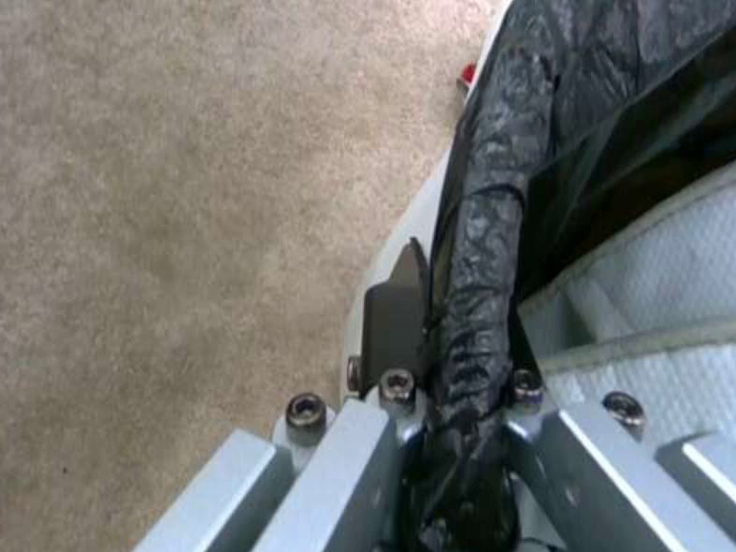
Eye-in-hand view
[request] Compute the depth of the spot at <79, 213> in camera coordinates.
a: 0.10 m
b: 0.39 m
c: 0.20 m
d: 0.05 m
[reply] b
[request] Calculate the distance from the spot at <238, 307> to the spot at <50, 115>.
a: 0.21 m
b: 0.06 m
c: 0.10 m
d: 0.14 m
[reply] a
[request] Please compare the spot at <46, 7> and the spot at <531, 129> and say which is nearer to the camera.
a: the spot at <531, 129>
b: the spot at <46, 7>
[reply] a
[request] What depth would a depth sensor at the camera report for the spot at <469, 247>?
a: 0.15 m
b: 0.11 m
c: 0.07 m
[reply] b
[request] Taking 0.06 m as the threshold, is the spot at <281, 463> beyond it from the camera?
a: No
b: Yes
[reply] b
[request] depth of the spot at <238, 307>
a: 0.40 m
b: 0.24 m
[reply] a
